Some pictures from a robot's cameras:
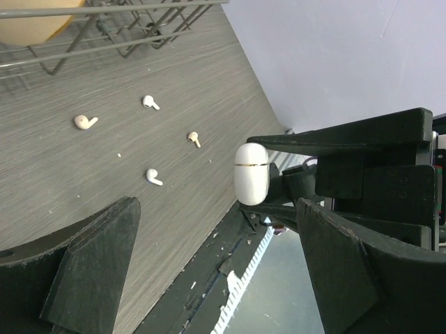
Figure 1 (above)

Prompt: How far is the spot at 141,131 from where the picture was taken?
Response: 42 cm, roughly.

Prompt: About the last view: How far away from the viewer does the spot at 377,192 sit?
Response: 19 cm or so.

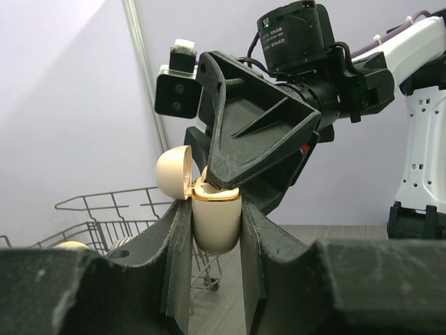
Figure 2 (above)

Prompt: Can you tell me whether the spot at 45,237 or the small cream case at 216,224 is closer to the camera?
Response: Pretty sure it's the small cream case at 216,224.

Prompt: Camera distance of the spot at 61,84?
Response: Estimated at 74 cm.

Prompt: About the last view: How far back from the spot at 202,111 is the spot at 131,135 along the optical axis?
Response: By about 69 cm.

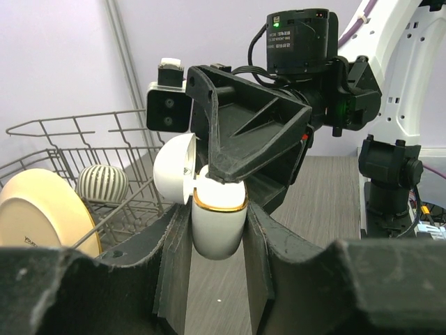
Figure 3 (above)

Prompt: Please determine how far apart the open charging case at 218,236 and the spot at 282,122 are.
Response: It comes to 9 cm.

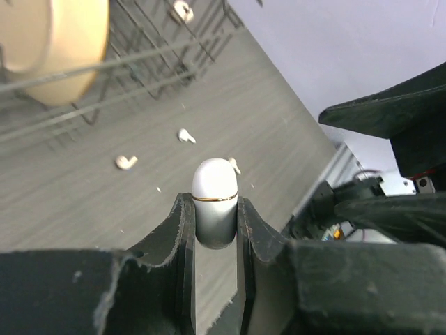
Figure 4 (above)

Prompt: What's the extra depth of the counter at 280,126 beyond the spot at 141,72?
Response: Estimated 18 cm.

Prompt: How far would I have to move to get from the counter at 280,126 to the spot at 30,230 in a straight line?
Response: Best guess: 52 cm.

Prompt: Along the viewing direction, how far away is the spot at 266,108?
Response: It's about 64 cm away.

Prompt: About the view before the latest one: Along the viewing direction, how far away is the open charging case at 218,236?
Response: Depth: 12 cm.

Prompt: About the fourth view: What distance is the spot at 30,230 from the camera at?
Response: It's about 29 cm away.

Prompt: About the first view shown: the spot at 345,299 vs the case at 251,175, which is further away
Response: Looks like the case at 251,175.

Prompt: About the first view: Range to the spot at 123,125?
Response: 39 cm from the camera.

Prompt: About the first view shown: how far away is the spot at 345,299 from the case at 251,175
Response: Estimated: 10 cm.

